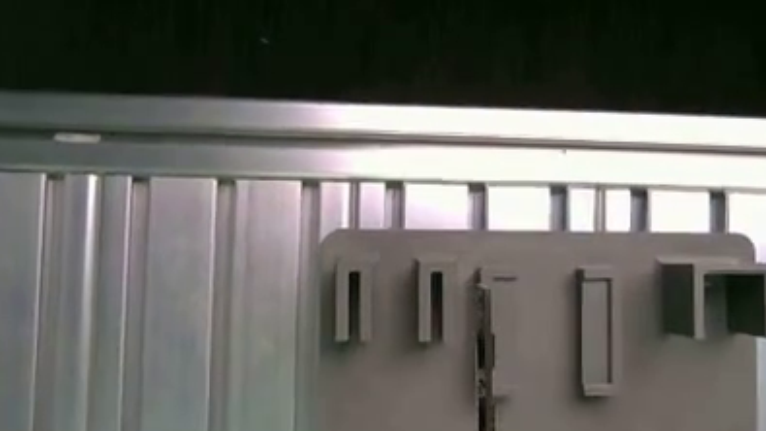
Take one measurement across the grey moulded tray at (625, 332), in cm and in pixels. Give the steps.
Real span: about 20.6 cm
Edges: (318, 424), (754, 427)
Span in the image = sqrt((754 - 318)^2 + (427 - 424)^2) = 436 px
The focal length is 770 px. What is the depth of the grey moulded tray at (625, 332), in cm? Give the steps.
Distance from the camera = focal length * real span / span in the image = 770 * 20.6 / 436 = 36.4 cm
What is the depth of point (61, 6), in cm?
111.8
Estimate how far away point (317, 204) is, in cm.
36.5
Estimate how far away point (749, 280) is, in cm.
34.5
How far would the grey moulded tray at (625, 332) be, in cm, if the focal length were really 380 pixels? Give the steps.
Distance from the camera = focal length * real span / span in the image = 380 * 20.6 / 436 = 18.0 cm
